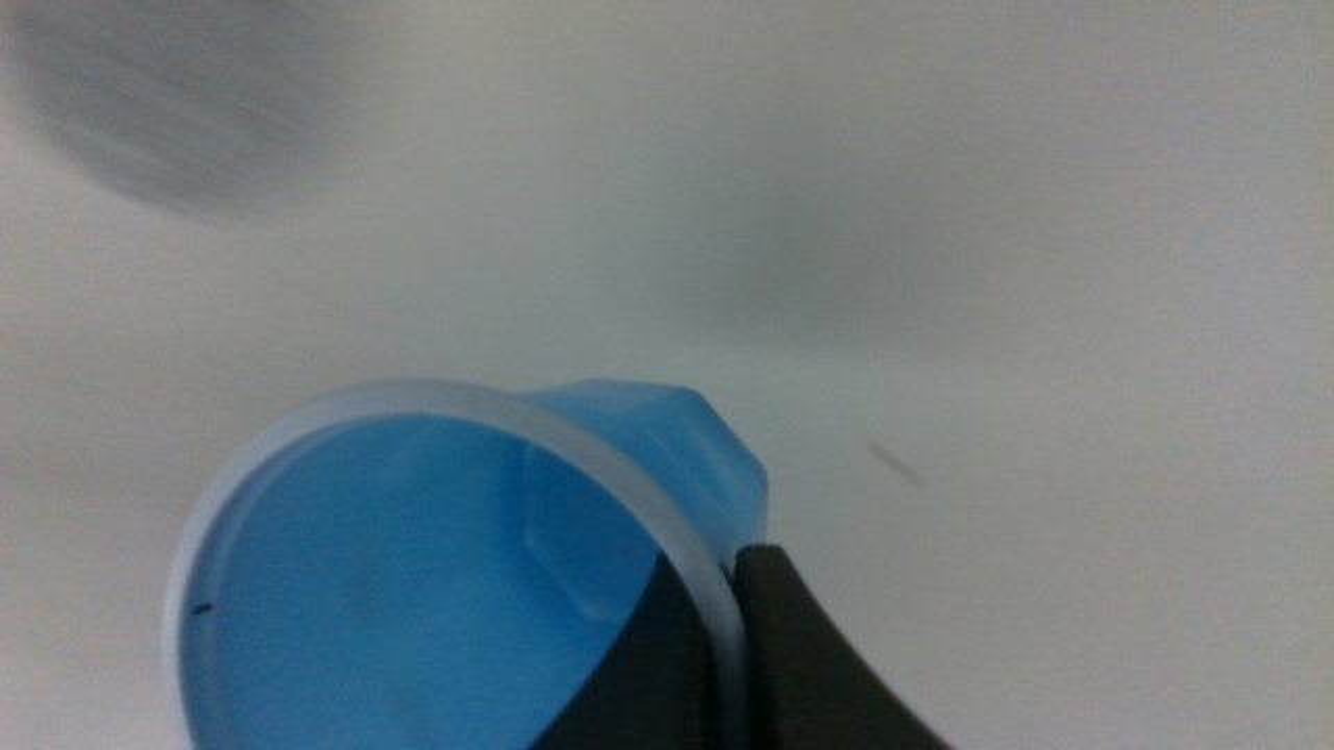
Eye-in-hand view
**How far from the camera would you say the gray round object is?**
around 230 mm

